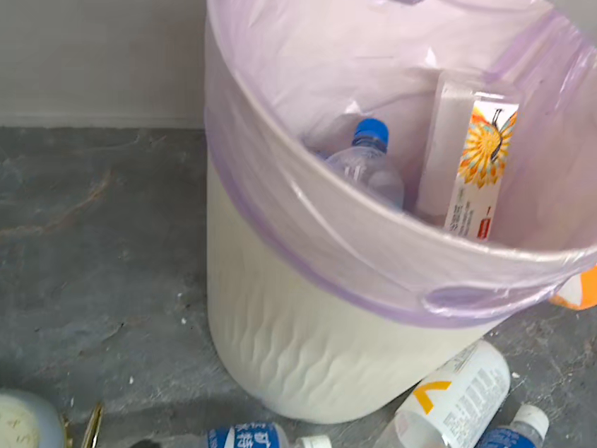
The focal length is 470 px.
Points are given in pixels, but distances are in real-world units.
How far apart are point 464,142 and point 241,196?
0.188 meters

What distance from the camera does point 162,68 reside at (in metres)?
0.542

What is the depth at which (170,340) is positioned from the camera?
444mm

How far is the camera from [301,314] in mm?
264

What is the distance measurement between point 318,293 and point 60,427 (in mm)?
221

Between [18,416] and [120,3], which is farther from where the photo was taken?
[120,3]

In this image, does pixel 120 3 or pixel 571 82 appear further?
pixel 120 3

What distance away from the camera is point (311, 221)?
201mm

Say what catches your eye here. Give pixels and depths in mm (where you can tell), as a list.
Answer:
- carton (480,147): 330 mm
- bin (310,338): 282 mm
- blue-capped bottle (367,164)

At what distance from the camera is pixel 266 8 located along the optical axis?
0.318 m

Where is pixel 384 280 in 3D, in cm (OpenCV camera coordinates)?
(3.9, 2.3, 20.7)

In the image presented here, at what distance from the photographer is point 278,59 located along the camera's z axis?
14.23 inches

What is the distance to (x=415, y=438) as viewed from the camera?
0.371 meters

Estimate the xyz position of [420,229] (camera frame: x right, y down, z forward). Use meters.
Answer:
(0.047, 0.002, 0.174)

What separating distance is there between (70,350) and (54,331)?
0.067 feet

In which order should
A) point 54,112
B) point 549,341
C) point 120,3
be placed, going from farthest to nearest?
point 54,112, point 549,341, point 120,3

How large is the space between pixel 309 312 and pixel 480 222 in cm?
17.6

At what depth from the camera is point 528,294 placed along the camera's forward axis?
0.209 meters
